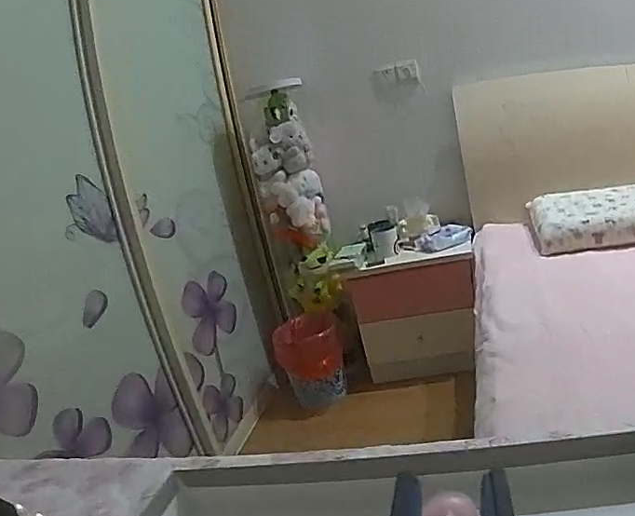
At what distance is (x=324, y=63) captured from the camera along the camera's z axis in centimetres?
221.9

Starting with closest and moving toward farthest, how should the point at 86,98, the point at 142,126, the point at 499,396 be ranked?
the point at 499,396
the point at 86,98
the point at 142,126

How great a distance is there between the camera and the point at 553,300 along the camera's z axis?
4.414 feet

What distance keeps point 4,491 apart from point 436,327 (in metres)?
1.678

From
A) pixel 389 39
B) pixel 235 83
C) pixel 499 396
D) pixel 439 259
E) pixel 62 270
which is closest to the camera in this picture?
pixel 499 396

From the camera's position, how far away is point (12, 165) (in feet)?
4.034

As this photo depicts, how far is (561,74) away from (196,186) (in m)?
1.384

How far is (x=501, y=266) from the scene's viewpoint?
1.674 meters

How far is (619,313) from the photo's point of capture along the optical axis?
1179 millimetres

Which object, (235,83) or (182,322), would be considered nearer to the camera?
(182,322)

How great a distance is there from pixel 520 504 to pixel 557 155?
1.929 meters

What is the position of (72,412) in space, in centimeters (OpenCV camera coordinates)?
(-61.7, 34.3, 128.0)

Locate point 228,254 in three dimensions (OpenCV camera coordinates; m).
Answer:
(-0.339, -0.018, 2.168)

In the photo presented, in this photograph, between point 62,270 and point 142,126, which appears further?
point 142,126

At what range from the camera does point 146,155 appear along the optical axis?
1746 millimetres

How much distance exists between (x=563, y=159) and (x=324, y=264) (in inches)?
38.68

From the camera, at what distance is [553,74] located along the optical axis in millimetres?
1934

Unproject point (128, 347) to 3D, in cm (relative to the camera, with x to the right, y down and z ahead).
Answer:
(-54.2, 23.1, 154.4)

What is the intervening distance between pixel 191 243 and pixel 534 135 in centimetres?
128.7

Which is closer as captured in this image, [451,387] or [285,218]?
[451,387]

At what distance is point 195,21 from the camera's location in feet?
7.003

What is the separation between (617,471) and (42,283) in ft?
4.315

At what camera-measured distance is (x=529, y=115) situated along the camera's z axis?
78.25 inches
